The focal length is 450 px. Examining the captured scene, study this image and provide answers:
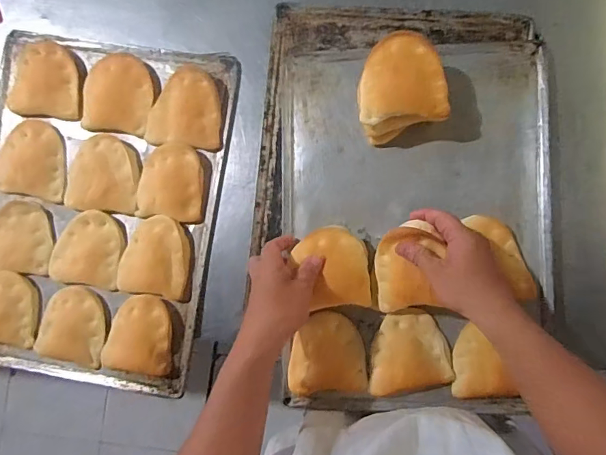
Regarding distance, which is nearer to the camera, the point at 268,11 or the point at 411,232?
the point at 411,232

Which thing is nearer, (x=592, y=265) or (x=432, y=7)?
(x=592, y=265)

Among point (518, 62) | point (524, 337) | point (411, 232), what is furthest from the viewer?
point (518, 62)

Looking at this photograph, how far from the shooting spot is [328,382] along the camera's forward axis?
21.19 inches

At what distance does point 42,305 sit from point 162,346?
0.19 m

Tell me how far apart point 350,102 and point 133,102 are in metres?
0.28

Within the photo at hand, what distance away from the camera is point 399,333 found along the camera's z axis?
53.0 cm

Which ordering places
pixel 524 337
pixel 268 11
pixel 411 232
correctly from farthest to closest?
1. pixel 268 11
2. pixel 411 232
3. pixel 524 337

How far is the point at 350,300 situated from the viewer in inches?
20.45

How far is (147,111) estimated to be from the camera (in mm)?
618

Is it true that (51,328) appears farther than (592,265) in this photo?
Yes

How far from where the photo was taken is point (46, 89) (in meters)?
0.63

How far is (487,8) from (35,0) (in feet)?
2.02

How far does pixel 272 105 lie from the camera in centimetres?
59.5

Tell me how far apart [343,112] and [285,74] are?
9.1cm

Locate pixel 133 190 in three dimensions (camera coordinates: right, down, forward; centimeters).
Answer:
(-22.3, -4.7, 61.7)

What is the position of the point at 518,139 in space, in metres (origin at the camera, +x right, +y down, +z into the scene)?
(0.269, -0.109, 0.544)

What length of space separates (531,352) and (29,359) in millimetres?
634

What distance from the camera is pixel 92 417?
4.549 ft

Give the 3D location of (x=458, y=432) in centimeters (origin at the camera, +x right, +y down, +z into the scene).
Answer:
(13.4, 17.6, 36.5)

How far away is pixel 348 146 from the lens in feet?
1.91

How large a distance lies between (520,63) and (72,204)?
604 mm

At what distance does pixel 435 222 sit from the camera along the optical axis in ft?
1.61
